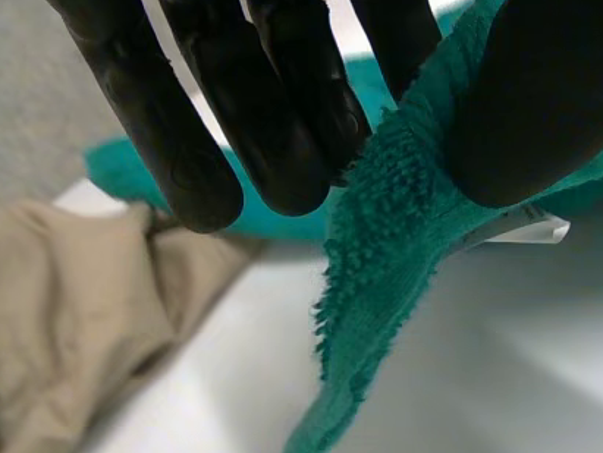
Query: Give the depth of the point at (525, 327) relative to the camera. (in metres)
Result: Approx. 0.173 metres.
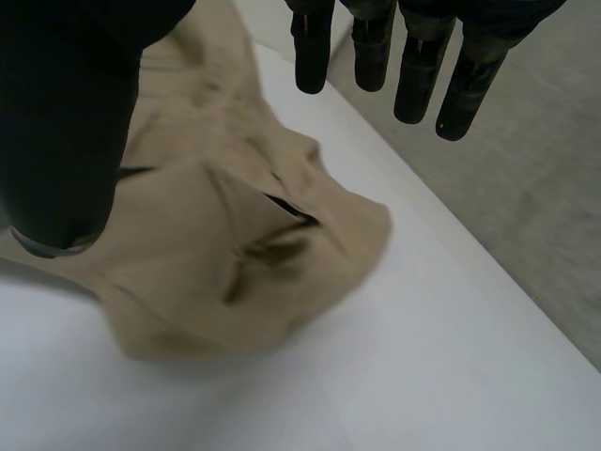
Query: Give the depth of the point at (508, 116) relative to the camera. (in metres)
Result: Approx. 0.666 metres.
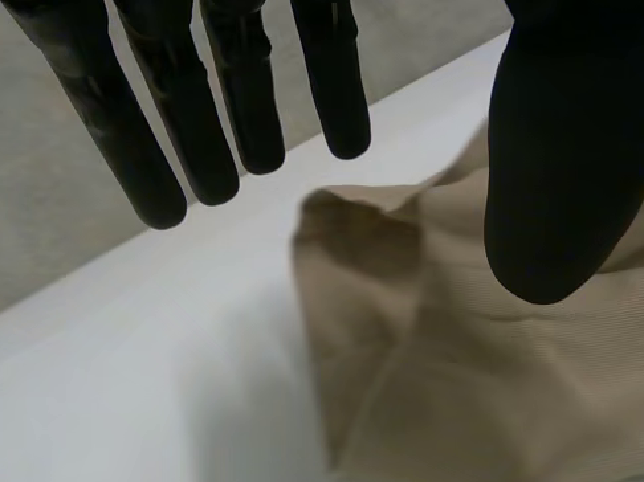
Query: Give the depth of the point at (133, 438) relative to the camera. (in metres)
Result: Approx. 0.221 metres.
